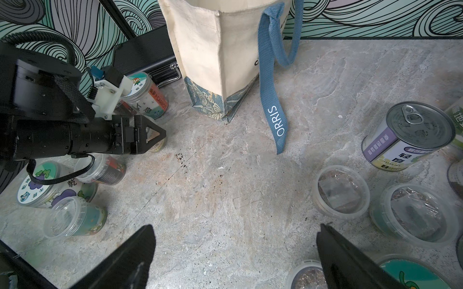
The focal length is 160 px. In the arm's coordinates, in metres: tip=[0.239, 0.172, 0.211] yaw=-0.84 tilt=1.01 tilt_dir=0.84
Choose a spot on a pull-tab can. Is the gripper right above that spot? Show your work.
Pull-tab can: pixel (411, 133)
Going straight down, the gripper lands at: (259, 243)
Error right in the picture ≈ 0.227 m
Error up in the picture ≈ 0.126 m
Picture right, in the arm's axes = (cos(yaw), sin(yaw)) = (cos(-0.84), sin(-0.84)) = (0.667, -0.745)
Picture up, in the arm's axes = (-sin(yaw), cos(yaw)) = (0.745, 0.667)
Move = error right × picture right + error up × picture up = 0.227 × (0.667, -0.745) + 0.126 × (0.745, 0.667) = (0.245, -0.085) m
New position = tip + move = (0.239, 0.172) + (0.245, -0.085) = (0.484, 0.087) m
Distance to move = √(0.245² + (-0.085)²) = 0.259 m
Lined up (within 0.02 m)? 0.259 ≥ 0.02, so no
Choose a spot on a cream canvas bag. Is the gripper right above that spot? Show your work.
Cream canvas bag: pixel (220, 50)
Going straight down, the gripper lands at: (259, 243)
Error right in the picture ≈ -0.032 m
Error up in the picture ≈ 0.234 m
Picture right, in the arm's axes = (cos(yaw), sin(yaw)) = (cos(-0.84), sin(-0.84)) = (0.667, -0.745)
Picture up, in the arm's axes = (-sin(yaw), cos(yaw)) = (0.745, 0.667)
Move = error right × picture right + error up × picture up = -0.032 × (0.667, -0.745) + 0.234 × (0.745, 0.667) = (0.153, 0.180) m
New position = tip + move = (0.239, 0.172) + (0.153, 0.180) = (0.392, 0.352) m
Distance to move = √(0.153² + 0.180²) = 0.236 m
Lined up (within 0.02 m)? 0.236 ≥ 0.02, so no
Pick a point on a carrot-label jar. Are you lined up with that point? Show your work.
Carrot-label jar: pixel (145, 95)
Going straight down, the gripper lands at: (259, 243)
Error right in the picture ≈ -0.259 m
Error up in the picture ≈ 0.300 m
Picture right, in the arm's axes = (cos(yaw), sin(yaw)) = (cos(-0.84), sin(-0.84)) = (0.667, -0.745)
Picture up, in the arm's axes = (-sin(yaw), cos(yaw)) = (0.745, 0.667)
Move = error right × picture right + error up × picture up = -0.259 × (0.667, -0.745) + 0.300 × (0.745, 0.667) = (0.051, 0.393) m
New position = tip + move = (0.239, 0.172) + (0.051, 0.393) = (0.290, 0.565) m
Distance to move = √(0.051² + 0.393²) = 0.396 m
Lined up (within 0.02 m)? 0.396 ≥ 0.02, so no
